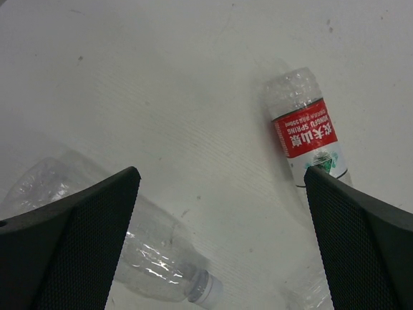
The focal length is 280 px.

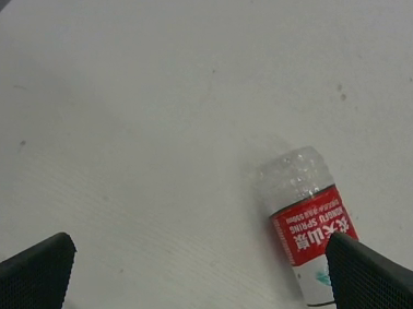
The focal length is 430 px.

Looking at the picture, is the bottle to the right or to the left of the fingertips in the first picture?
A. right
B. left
A. right
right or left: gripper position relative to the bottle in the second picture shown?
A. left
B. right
A. left
